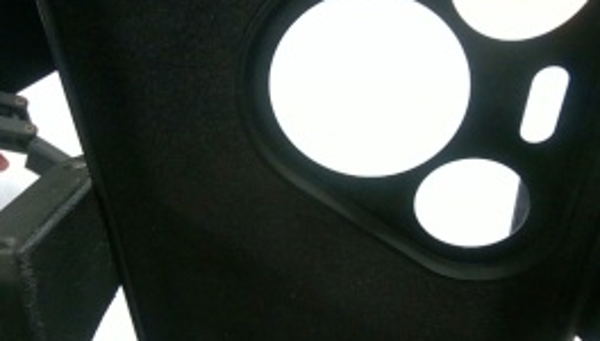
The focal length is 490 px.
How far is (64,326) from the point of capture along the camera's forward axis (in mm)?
75

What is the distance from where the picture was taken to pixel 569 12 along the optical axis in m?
0.43

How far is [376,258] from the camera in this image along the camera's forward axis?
0.08 m

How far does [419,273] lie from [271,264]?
25 mm

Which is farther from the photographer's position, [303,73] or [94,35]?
[303,73]

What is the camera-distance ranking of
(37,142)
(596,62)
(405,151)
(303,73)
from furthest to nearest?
(303,73) > (405,151) > (37,142) > (596,62)

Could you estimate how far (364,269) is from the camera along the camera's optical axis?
8.3 cm

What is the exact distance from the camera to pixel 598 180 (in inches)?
2.91

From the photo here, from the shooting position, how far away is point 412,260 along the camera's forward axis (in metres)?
0.08

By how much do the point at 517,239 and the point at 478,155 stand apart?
0.054 ft

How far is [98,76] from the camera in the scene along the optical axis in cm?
7.4

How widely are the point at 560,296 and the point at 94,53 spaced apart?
0.08 meters

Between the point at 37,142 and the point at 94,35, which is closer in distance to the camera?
the point at 94,35

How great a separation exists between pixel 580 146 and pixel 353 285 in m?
0.04

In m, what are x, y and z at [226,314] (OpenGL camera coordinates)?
(-0.013, -0.026, -0.089)

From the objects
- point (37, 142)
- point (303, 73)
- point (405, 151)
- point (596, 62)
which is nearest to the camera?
point (596, 62)

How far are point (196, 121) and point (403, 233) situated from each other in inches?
1.50

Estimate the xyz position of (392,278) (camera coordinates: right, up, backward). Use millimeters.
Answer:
(15, -18, -83)

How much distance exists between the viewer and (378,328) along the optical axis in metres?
0.09

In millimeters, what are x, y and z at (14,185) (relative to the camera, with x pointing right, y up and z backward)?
(-235, -12, -397)

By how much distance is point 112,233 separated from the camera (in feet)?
0.28

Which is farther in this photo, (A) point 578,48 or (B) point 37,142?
(B) point 37,142

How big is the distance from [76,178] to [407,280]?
6.0cm
